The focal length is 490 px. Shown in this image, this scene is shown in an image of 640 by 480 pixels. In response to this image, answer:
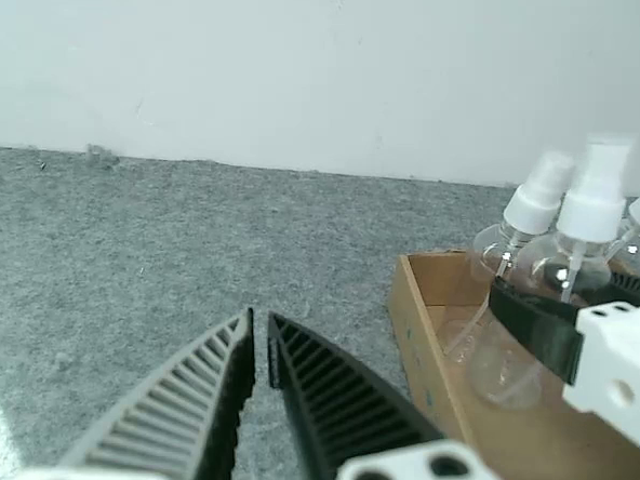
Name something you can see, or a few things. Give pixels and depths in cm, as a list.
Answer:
- box (429, 338): 26.4 cm
- white wall (310, 66): 41.2 cm

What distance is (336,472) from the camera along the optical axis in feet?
0.248

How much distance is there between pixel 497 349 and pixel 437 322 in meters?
0.064

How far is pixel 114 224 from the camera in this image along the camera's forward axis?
385 millimetres

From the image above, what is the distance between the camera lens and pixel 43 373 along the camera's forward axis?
0.279 meters

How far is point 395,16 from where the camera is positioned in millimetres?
389

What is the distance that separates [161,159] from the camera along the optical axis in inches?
18.17

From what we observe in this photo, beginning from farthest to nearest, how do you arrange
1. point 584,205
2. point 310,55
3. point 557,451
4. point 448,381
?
point 310,55 > point 557,451 > point 448,381 > point 584,205

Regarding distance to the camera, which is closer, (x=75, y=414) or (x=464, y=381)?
(x=75, y=414)

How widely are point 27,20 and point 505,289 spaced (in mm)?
407

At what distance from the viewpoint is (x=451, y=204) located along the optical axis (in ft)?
1.478

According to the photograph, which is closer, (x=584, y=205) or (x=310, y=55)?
(x=584, y=205)

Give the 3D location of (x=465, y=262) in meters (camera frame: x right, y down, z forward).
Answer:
(0.095, 0.014, 0.320)

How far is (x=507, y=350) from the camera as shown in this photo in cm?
27.3

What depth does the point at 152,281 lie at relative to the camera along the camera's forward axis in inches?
13.44

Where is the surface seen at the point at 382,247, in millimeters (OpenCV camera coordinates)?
(50, 6, 396)

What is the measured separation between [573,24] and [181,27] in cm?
31.3

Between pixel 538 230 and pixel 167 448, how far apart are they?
0.220 m
